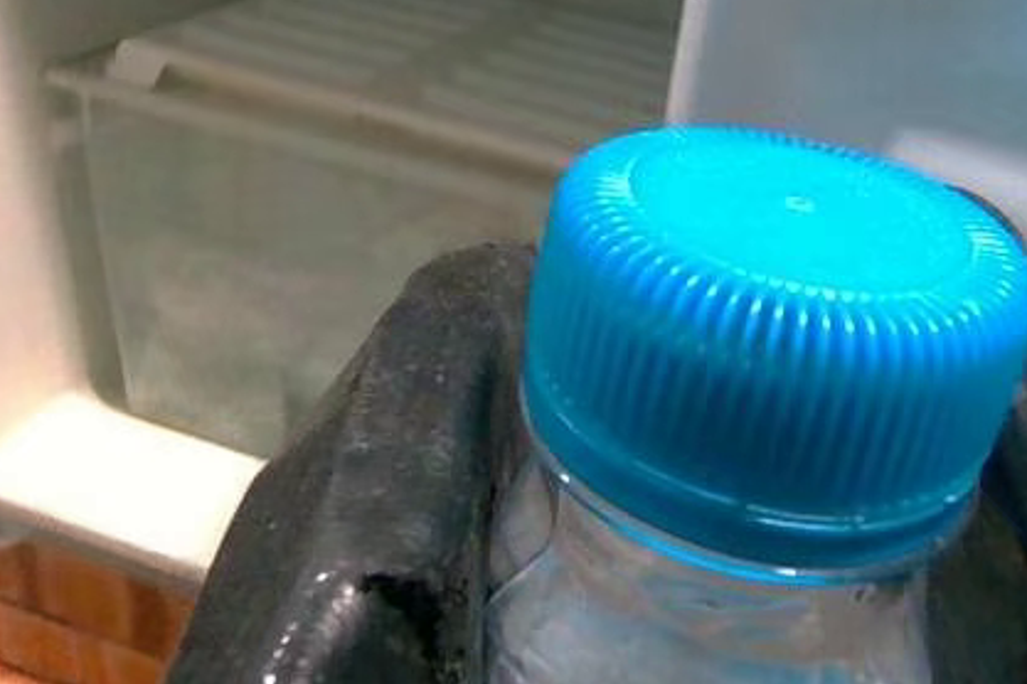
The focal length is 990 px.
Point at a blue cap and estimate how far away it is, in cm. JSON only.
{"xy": [784, 326], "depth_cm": 5.7}
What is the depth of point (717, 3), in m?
0.176
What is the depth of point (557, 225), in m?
0.067
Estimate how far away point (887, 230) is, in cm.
6.6
